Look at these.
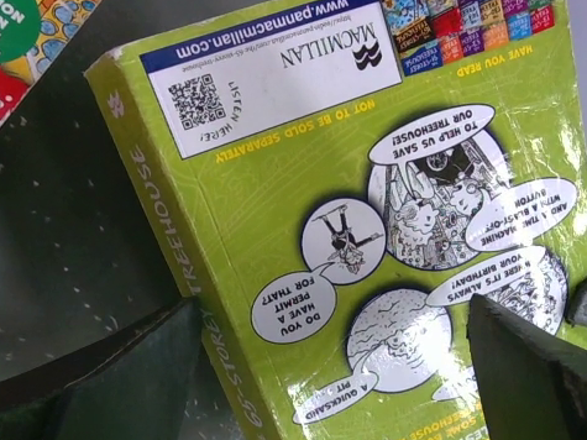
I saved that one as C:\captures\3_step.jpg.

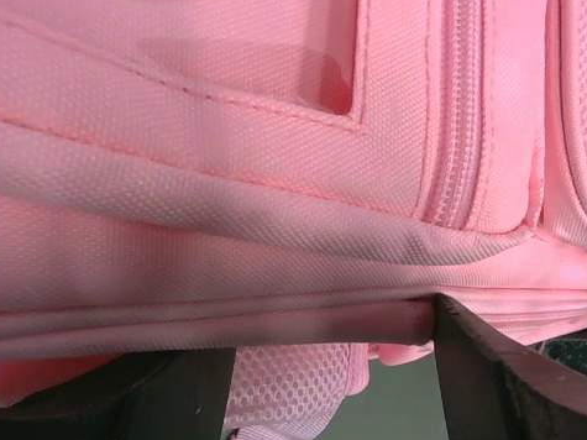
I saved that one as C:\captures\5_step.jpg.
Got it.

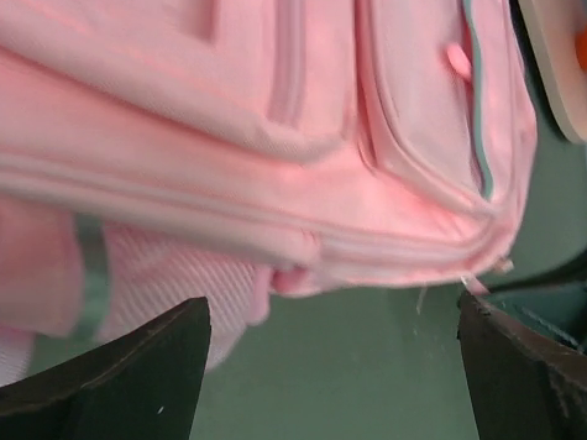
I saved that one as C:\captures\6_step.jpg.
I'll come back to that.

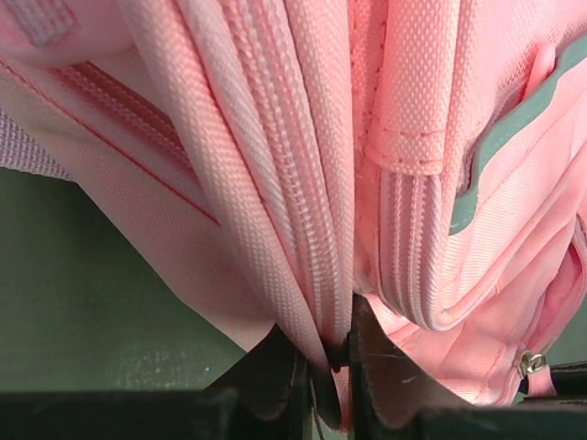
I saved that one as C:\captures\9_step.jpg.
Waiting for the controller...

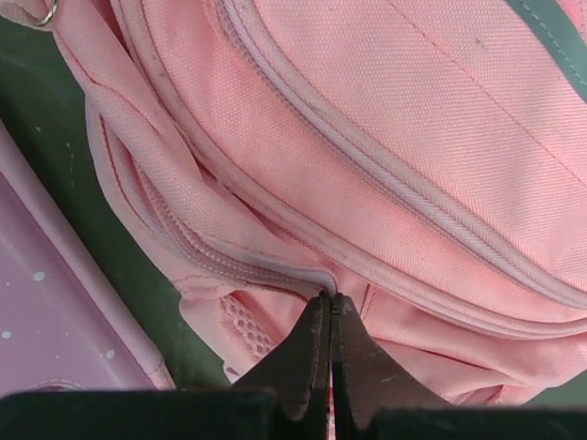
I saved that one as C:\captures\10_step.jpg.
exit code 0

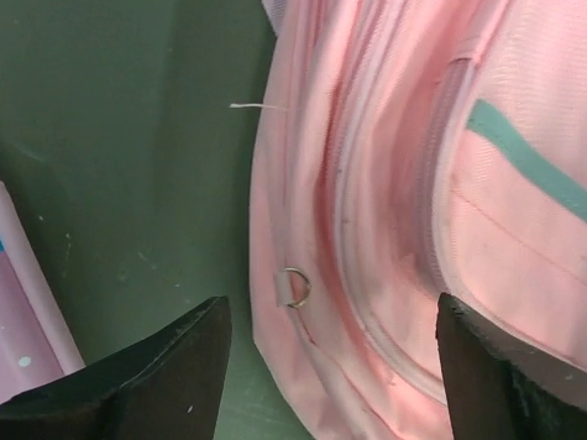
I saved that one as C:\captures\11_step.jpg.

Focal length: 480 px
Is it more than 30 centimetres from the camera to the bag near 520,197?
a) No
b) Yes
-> a
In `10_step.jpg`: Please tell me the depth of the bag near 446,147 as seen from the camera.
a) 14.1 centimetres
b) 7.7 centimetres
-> a
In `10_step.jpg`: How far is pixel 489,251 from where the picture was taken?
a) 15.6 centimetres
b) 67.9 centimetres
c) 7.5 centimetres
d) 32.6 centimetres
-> a
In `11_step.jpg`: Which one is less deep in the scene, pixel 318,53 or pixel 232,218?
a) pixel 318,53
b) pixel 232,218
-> a
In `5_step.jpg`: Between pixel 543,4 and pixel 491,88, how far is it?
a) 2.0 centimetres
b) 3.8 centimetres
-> b
